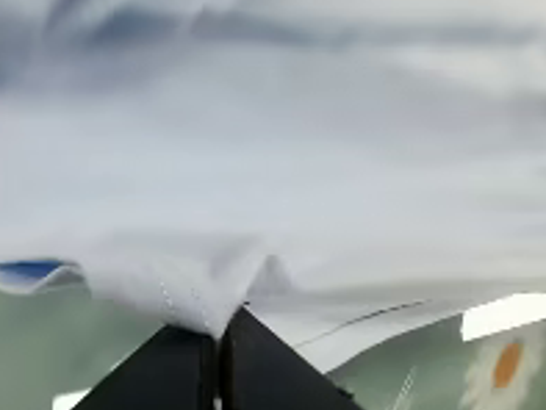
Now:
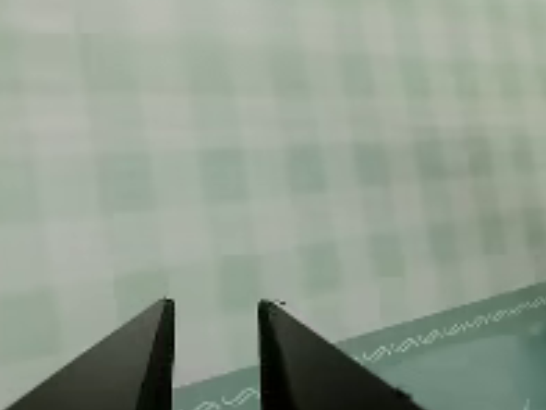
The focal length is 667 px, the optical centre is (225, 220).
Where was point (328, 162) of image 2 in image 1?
out of view
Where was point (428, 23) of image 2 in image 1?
out of view
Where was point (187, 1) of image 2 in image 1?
out of view
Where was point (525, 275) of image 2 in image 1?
out of view
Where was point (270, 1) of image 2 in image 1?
out of view
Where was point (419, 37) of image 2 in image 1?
out of view
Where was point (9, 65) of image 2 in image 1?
out of view
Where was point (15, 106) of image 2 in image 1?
out of view
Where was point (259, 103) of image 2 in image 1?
out of view
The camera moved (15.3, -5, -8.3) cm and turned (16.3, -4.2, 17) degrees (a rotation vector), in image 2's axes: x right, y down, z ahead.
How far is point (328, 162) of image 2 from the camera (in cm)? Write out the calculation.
Same point in image 1: out of view, so can't triangulate
Estimated depth: about 53.5 cm
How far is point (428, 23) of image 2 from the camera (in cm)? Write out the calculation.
Same point in image 1: out of view, so can't triangulate
Estimated depth: about 63.3 cm
